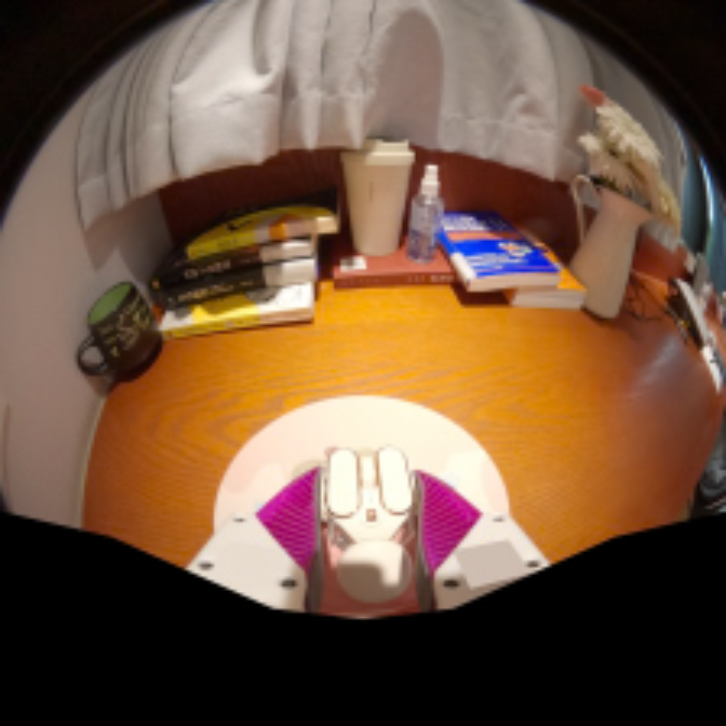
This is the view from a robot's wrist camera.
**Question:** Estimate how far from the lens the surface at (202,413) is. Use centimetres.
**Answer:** about 24.4 centimetres

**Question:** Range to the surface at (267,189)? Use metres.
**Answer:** about 0.383 metres

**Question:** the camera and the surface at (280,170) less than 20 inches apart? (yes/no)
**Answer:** yes

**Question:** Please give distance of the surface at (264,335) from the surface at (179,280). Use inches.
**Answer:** about 6.0 inches

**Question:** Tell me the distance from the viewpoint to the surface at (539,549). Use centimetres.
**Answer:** about 15.3 centimetres

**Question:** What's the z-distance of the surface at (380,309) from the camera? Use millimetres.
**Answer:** about 339 millimetres

